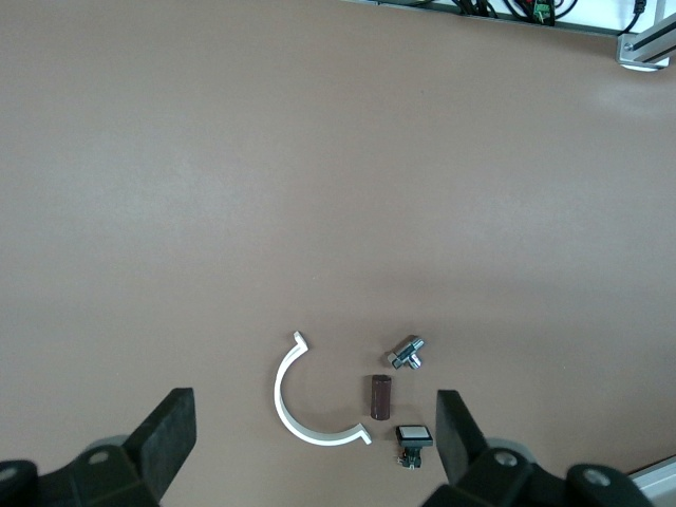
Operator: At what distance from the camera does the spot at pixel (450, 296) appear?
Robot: 62.8 cm
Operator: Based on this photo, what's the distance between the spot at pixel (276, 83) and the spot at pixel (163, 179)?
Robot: 21.0 cm
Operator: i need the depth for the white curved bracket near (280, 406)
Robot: 59.4 cm
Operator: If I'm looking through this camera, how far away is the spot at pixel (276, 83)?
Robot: 58.4 cm
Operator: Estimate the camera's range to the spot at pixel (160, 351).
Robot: 59.3 cm
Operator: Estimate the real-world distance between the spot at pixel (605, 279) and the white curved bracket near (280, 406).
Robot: 54.6 cm
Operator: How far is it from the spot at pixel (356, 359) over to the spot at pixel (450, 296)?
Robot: 17.3 cm
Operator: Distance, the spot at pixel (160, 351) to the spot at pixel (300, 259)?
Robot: 24.4 cm
